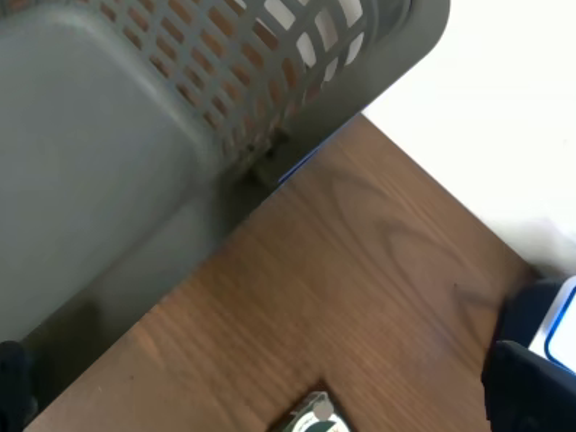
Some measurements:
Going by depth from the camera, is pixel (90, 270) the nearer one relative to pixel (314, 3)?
nope

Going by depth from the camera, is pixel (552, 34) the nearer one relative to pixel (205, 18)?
nope

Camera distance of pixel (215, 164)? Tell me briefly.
Approximately 41.4 cm.

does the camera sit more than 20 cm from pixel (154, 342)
yep

